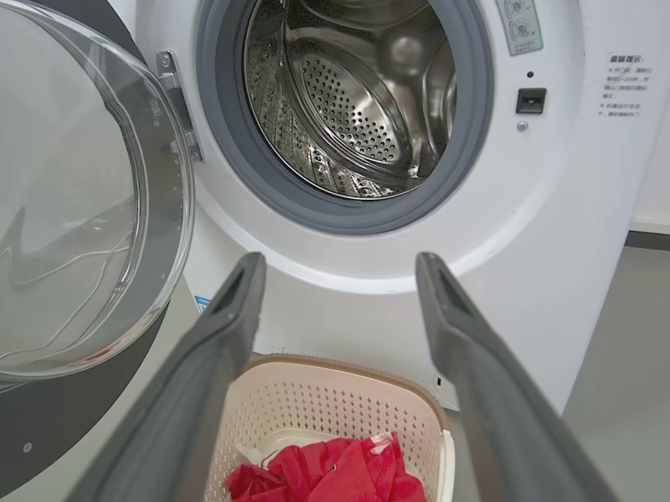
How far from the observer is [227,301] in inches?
3.64

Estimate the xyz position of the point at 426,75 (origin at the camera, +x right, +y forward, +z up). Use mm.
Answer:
(168, 707, 328)

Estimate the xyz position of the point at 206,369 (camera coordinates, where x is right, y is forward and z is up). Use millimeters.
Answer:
(-26, 77, -24)

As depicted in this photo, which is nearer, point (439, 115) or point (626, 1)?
point (626, 1)

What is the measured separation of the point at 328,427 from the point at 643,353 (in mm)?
567

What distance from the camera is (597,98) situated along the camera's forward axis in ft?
0.983

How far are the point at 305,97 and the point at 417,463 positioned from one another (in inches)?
27.87

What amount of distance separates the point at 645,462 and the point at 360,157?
0.704 meters

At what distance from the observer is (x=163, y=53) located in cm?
45.8

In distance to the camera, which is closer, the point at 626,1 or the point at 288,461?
the point at 626,1

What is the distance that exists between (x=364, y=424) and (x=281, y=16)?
2.446ft

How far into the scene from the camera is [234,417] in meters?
0.529

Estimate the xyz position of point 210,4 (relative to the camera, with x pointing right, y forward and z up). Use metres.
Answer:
(-0.136, 0.406, 0.269)

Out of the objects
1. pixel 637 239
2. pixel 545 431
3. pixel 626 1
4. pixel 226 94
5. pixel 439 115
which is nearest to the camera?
pixel 545 431

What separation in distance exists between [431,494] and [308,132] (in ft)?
2.235

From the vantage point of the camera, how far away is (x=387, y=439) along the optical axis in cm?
54.9

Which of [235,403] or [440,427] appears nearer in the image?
[440,427]

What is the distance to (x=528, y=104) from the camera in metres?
0.338

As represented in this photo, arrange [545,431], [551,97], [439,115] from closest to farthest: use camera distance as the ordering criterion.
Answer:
[545,431]
[551,97]
[439,115]

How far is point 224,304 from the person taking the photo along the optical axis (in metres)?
0.091

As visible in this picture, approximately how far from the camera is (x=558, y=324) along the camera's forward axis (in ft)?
1.413

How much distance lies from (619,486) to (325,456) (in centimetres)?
39.7

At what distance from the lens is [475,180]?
1.303ft
